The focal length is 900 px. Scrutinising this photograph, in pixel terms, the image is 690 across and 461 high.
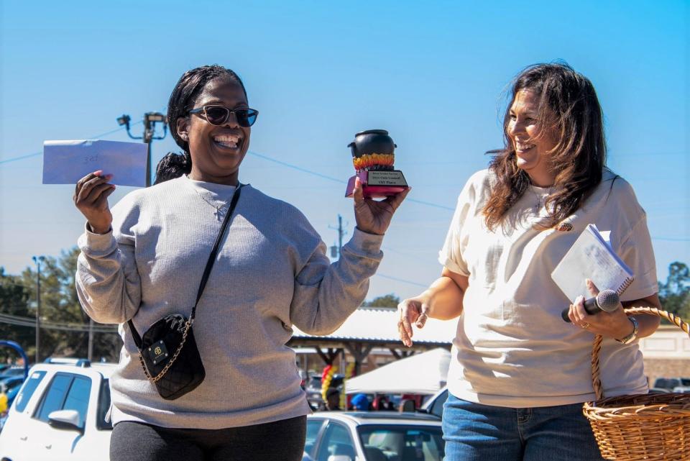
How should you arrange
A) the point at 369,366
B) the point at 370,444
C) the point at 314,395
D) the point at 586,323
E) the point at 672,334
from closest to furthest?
the point at 586,323 → the point at 370,444 → the point at 314,395 → the point at 672,334 → the point at 369,366

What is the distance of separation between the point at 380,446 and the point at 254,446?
15.9 feet

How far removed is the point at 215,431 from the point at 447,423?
0.77 metres

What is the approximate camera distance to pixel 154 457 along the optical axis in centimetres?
265

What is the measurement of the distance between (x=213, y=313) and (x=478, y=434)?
915 millimetres

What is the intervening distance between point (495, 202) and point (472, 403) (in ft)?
2.16

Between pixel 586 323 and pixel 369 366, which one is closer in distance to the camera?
pixel 586 323

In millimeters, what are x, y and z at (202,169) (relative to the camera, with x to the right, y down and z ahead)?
(-490, -210, 3084)

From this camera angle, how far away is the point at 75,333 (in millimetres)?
75000

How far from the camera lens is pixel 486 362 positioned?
283 cm

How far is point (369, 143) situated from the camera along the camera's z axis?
2.83 meters

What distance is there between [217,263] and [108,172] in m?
0.43

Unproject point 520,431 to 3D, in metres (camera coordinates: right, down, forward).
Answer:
(0.54, 0.62, 2.77)

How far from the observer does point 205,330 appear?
2.75m

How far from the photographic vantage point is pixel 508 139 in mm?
3080

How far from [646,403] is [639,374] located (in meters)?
0.26

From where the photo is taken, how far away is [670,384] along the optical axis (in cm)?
3903

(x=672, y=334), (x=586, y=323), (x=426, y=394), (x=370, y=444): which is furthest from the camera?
(x=672, y=334)

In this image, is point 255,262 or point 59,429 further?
point 59,429

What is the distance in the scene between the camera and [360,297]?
297 cm

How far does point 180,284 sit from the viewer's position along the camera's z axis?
110 inches

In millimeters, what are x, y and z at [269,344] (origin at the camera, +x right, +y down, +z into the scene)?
(-236, 356, 2814)

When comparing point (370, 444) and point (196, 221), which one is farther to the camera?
point (370, 444)
